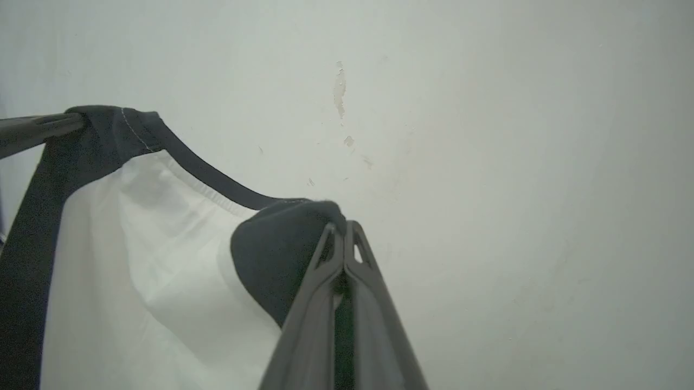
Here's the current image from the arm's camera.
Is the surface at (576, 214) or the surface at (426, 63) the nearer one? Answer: surface at (576, 214)
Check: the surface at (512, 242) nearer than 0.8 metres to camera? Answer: Yes
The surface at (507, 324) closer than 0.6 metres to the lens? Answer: Yes
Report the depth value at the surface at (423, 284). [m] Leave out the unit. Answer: 0.402
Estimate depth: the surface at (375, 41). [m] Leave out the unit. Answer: 0.394
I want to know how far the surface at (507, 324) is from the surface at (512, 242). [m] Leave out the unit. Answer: 0.117
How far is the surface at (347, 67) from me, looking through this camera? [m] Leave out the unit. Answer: 0.418
